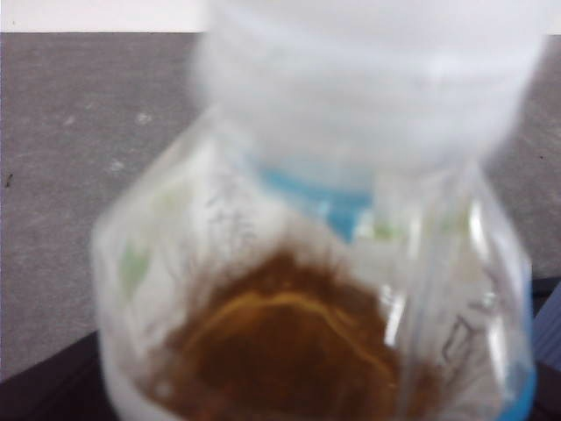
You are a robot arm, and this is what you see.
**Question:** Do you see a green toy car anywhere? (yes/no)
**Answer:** no

**Question:** Depth of the spot at pixel (47, 206) from the viewer?
**Answer:** Roughly 11.6 in from the viewpoint.

**Question:** Locate the amber drink and estimate the distance from the camera (inches). Not visible? Then just say None.
**Answer:** (288, 350), 7.8 in

